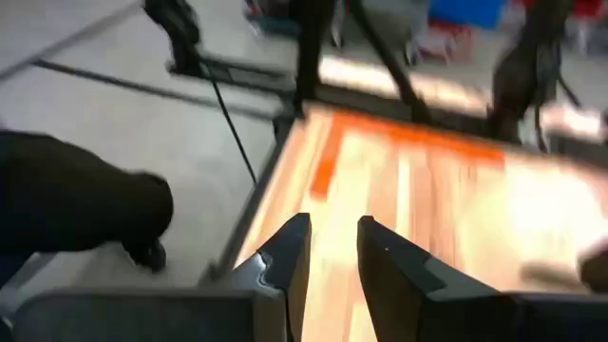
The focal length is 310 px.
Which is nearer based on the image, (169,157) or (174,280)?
(174,280)

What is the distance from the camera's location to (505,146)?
1.776ft

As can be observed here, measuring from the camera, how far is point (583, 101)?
218.9 centimetres

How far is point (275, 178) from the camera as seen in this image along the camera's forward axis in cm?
45.0

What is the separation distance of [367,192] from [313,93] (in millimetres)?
227

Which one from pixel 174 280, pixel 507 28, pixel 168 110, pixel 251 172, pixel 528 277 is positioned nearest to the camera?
pixel 528 277

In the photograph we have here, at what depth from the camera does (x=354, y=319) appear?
324 millimetres

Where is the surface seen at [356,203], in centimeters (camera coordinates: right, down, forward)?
(7.2, 4.4, 43.2)

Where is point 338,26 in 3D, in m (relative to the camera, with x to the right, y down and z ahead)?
(0.257, -1.131, 2.357)

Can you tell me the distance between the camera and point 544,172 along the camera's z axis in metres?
0.508

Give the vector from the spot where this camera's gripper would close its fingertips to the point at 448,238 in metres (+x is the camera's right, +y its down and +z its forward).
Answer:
(0.180, 0.070, 0.295)

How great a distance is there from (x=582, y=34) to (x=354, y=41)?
2.087 m

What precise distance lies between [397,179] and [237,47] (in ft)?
6.779

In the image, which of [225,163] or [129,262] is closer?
[129,262]

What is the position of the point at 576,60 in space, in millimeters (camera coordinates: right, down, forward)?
(2335, -968, 2617)

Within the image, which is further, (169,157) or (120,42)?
(120,42)

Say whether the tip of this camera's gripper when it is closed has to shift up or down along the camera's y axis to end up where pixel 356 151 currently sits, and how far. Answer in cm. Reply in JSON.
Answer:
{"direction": "up", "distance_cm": 5.3}

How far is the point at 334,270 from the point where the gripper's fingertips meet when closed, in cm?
27.1

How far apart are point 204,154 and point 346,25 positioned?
69.45 inches

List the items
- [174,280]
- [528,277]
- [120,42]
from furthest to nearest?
[120,42]
[174,280]
[528,277]

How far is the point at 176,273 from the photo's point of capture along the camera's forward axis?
42.43 inches

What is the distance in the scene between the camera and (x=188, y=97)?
1.782 meters

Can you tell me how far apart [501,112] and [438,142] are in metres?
0.112

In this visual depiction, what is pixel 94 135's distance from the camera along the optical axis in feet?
4.965

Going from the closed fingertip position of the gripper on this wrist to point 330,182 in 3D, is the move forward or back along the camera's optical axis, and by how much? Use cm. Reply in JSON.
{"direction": "forward", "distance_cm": 34.4}

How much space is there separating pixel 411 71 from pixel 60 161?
2.205 m

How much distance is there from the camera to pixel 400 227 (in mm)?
411
